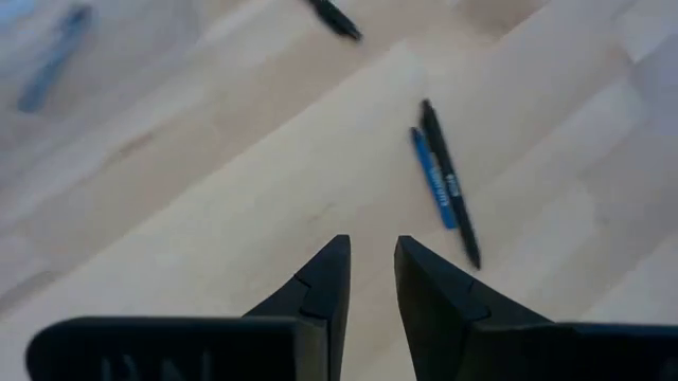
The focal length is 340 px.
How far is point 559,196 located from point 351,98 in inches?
7.87

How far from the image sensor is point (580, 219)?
29.8 cm

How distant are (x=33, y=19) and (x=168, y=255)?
0.196 m

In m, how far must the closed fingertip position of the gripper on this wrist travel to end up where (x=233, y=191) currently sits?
0.176

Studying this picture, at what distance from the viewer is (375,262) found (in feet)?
0.888

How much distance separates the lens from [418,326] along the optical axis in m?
0.081

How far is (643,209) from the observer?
1.010 ft

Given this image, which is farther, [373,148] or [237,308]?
[373,148]

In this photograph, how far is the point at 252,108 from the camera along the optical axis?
264mm

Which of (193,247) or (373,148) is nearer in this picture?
(193,247)

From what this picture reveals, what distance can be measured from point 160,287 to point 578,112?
14.80 inches

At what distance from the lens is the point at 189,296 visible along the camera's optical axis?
0.249 meters

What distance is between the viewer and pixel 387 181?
0.905 ft

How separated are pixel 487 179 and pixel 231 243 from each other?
214 millimetres

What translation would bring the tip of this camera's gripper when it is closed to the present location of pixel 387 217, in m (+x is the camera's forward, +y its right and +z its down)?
(0.164, 0.026, 0.000)

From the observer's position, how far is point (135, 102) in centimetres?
25.2

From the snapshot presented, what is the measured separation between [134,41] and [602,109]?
397mm

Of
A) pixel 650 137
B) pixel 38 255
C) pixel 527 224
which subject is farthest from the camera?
pixel 650 137

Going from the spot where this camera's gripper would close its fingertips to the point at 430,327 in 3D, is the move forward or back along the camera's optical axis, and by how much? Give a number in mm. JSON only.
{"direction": "back", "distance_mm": 36}

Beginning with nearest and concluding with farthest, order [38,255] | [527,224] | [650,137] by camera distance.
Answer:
1. [38,255]
2. [527,224]
3. [650,137]

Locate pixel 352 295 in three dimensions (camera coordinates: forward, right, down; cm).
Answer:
(26.6, 0.8, 7.9)

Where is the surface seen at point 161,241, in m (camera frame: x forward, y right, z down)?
(0.249, -0.132, 0.035)

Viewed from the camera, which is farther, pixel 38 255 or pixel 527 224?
pixel 527 224

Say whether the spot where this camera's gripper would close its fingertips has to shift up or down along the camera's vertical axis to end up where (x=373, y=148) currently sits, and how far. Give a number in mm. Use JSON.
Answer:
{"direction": "up", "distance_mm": 55}

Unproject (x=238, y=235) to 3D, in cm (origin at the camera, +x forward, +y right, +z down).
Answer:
(25.7, -7.7, 3.1)

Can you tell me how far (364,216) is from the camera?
0.272 m

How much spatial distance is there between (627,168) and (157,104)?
40.3 cm
